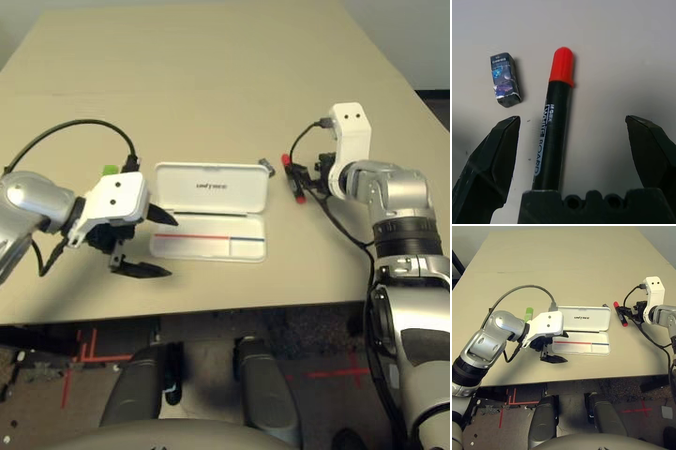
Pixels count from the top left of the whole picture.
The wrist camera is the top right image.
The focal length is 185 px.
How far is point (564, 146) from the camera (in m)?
0.138
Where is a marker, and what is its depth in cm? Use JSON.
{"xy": [555, 121], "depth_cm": 12.9}
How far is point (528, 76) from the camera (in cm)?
15.5
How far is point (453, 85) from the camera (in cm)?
16.1
